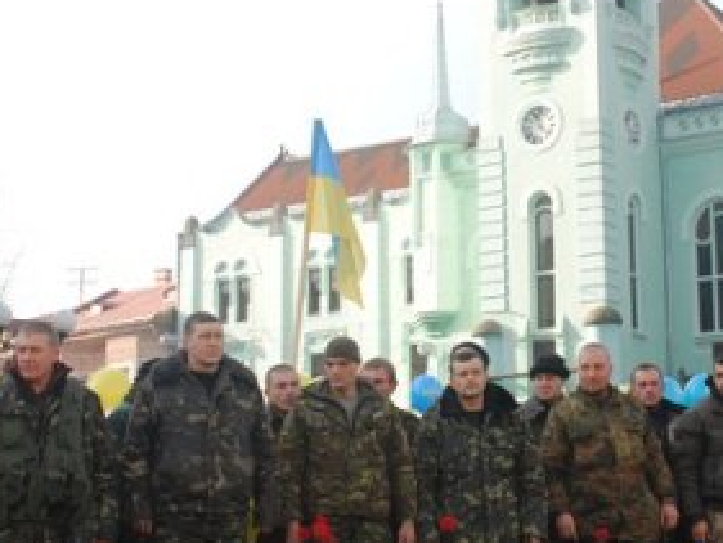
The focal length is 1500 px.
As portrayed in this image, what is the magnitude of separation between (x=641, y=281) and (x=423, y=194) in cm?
671

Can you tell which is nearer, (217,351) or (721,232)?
(217,351)

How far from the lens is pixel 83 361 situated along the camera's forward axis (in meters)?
69.8

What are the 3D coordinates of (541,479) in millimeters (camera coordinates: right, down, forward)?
(1026, 1186, 8505)

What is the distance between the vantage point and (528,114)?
3856cm

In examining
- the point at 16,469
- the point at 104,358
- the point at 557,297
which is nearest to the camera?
the point at 16,469

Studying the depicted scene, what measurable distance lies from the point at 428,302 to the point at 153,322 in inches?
935

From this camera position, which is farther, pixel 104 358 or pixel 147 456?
pixel 104 358

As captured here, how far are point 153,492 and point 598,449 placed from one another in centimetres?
263

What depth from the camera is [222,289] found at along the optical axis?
4914cm

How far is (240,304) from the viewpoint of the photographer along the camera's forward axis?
4850 cm

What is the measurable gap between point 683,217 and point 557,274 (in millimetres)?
4020

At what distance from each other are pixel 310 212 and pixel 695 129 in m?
19.2

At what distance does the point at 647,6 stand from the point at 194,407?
111 feet

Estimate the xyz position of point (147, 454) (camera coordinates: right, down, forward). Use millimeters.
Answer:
(-1087, 935, 7889)

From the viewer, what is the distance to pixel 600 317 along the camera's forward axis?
3552cm

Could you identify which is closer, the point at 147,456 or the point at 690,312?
the point at 147,456

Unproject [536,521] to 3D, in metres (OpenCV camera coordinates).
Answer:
(0.99, 1.41, 8.44)

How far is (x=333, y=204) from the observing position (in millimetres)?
23288

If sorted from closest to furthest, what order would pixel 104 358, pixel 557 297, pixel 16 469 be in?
pixel 16 469 → pixel 557 297 → pixel 104 358

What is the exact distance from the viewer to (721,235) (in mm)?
38107

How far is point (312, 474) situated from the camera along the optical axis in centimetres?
821

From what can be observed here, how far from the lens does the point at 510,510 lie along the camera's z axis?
8.41 metres
